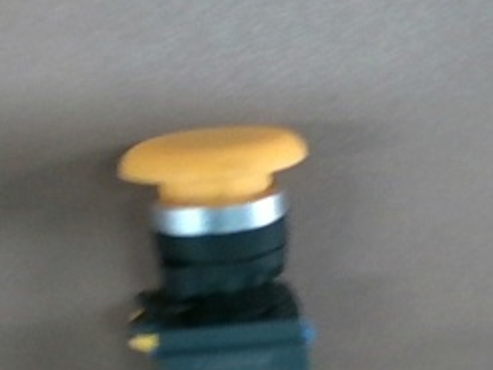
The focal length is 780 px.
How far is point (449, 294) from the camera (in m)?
0.199
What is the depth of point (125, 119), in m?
0.186
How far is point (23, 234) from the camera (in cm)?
19.0
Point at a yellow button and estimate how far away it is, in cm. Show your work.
Pixel: (228, 163)
Edge pixels: (119, 166), (292, 166)
Span in the image = 292 - 119 = 173 px
True span: about 3.8 cm
Depth = focal length * true span / span in the image = 780 * 3.8 / 173 = 17.1 cm
